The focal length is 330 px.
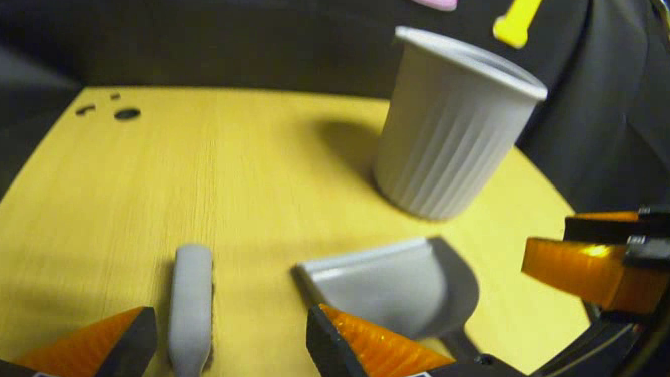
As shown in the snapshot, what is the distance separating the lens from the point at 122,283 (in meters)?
0.272

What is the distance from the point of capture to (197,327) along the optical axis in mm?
216

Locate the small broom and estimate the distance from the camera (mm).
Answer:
[190,304], 229 mm

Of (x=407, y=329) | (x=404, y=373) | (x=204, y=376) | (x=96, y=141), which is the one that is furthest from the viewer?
(x=96, y=141)

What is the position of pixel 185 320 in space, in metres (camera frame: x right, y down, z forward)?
(-0.110, 0.123, 0.216)

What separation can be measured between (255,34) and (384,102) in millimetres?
441

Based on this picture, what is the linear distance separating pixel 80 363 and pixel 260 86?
28.81 inches

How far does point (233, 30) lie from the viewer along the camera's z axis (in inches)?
21.36

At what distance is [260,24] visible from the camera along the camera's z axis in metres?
0.551

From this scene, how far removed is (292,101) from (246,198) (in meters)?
0.400

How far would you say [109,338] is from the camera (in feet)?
0.319

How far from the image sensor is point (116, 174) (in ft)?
1.300

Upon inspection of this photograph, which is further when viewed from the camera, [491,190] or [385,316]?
[491,190]

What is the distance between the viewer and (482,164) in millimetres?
417

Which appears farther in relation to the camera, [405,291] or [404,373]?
[405,291]

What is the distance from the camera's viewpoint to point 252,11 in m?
0.514

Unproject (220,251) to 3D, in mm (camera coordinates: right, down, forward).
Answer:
(-130, 86, 353)

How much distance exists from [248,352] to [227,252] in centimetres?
14.1
